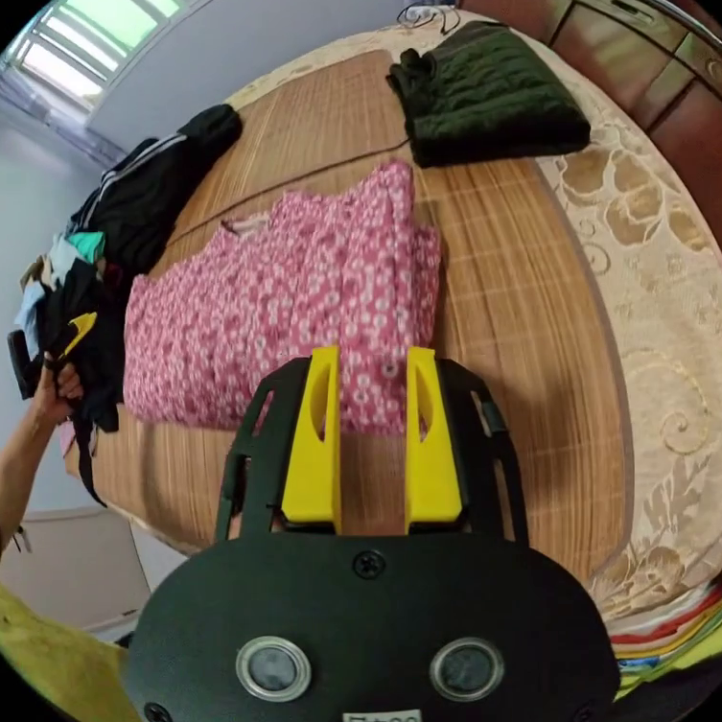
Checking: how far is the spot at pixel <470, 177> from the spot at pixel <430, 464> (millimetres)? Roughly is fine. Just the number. 384
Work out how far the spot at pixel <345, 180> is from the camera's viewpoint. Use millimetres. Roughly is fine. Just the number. 373
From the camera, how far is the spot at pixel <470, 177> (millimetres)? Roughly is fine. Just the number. 300
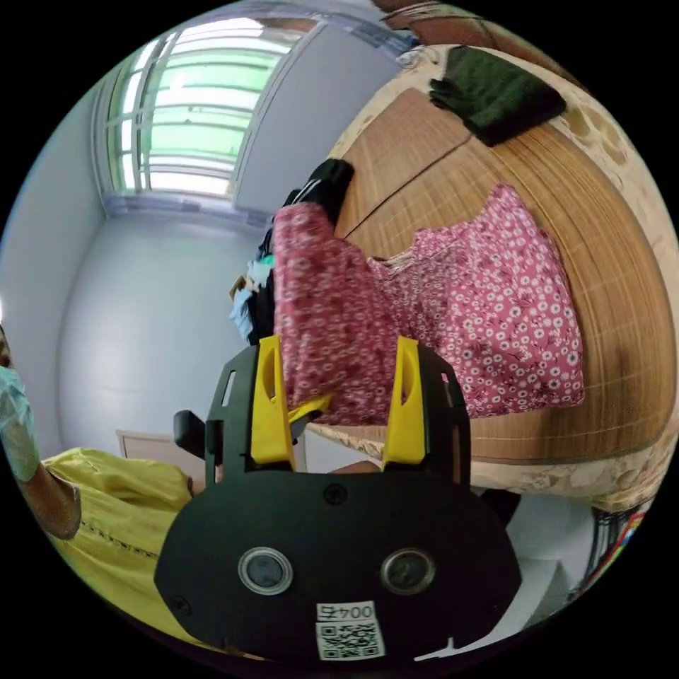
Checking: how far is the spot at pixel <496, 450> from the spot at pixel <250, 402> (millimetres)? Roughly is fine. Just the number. 298
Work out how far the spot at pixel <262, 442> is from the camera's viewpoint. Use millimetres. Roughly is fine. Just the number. 63
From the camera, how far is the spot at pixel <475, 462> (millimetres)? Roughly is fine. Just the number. 216
